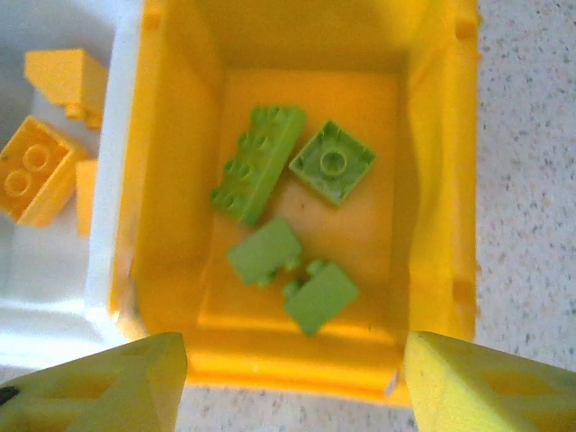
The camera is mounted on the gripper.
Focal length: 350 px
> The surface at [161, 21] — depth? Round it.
The surface at [161, 21] is at a depth of 13 centimetres.
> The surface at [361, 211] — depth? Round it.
As far as I can tell, the surface at [361, 211] is 19 centimetres from the camera.
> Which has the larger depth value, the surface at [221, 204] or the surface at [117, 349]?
Comparing the surface at [117, 349] and the surface at [221, 204], the more distant object is the surface at [221, 204].
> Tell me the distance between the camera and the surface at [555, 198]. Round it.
In this image, the depth of the surface at [555, 198] is roughly 19 centimetres.
